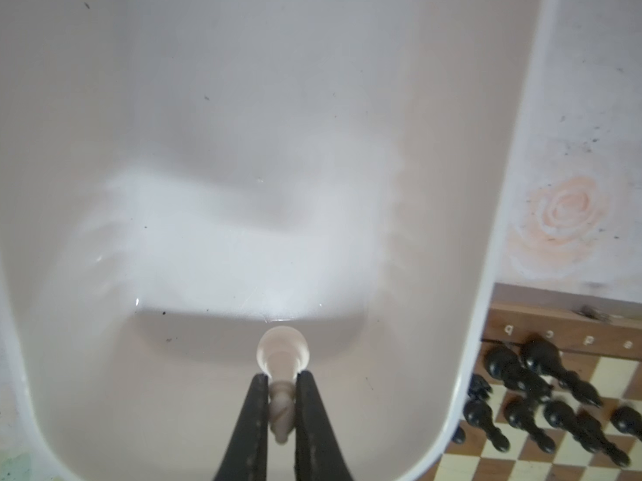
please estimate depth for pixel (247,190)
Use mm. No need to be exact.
approximately 147 millimetres
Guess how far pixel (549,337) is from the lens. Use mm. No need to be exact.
approximately 191 millimetres
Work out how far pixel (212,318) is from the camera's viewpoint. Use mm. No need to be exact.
approximately 164 millimetres
